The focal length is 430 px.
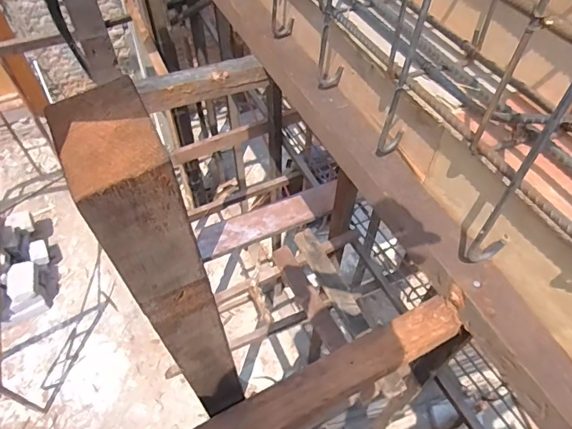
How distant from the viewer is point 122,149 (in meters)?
0.200

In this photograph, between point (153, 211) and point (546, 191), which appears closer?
point (153, 211)

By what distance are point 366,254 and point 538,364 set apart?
121.7 cm

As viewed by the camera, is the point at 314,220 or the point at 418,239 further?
the point at 314,220

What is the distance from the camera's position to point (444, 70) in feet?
1.957

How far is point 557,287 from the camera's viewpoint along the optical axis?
0.473m

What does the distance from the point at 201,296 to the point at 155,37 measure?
250.8 cm

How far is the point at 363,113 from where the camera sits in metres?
0.703

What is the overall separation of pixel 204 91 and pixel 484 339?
672 mm

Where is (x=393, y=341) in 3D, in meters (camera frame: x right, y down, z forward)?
(0.136, 0.161, 0.544)

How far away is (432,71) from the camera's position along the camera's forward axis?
58.6cm

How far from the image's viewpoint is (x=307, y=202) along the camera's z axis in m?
1.757

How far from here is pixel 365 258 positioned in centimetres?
168.0

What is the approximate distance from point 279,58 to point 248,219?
0.911 metres

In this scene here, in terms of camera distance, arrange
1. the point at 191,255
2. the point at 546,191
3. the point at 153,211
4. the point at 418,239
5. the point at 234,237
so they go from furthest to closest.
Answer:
the point at 234,237, the point at 418,239, the point at 546,191, the point at 191,255, the point at 153,211

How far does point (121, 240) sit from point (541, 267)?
1.505 feet

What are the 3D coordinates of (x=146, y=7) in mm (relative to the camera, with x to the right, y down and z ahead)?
(-771, -1140, 2313)

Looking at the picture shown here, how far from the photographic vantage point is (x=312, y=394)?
50.9cm

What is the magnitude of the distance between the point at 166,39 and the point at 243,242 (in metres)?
1.495

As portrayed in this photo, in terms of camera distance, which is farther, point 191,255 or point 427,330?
point 427,330

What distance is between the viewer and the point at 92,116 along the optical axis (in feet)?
0.698

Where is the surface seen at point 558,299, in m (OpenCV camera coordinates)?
(0.302, 0.095, 0.477)

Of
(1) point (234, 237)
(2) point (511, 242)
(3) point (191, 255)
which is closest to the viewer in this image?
(3) point (191, 255)
